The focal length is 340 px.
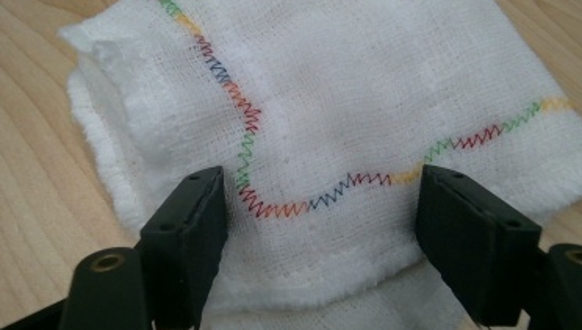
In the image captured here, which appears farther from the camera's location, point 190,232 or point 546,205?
point 546,205

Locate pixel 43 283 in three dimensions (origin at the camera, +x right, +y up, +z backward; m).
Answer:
(-0.078, -0.037, -0.106)

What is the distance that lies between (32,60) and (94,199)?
73 mm

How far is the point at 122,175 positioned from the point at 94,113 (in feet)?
0.081

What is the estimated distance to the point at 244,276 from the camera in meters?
0.088

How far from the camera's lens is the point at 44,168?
0.122 metres

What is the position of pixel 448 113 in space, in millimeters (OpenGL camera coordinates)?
(46, 15, -99)

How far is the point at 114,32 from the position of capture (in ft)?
0.339

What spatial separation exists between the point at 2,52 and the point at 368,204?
16.2 centimetres

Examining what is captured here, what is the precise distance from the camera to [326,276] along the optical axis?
8.6 centimetres

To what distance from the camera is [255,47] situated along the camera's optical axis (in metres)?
0.102

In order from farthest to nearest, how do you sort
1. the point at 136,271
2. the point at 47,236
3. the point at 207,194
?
the point at 47,236, the point at 207,194, the point at 136,271

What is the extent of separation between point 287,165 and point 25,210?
0.306 ft

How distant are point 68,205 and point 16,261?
0.022 metres

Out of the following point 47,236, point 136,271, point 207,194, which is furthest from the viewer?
point 47,236

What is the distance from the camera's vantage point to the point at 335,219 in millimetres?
90

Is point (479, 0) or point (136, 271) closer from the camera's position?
point (136, 271)

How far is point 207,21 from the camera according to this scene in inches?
4.14

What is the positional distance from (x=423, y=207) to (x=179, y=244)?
0.202ft

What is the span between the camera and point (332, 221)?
90 millimetres

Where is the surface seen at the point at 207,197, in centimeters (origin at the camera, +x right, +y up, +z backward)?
(-1.9, -0.8, -7.9)

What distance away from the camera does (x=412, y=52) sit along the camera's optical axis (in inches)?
4.08

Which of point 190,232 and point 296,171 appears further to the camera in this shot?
point 296,171
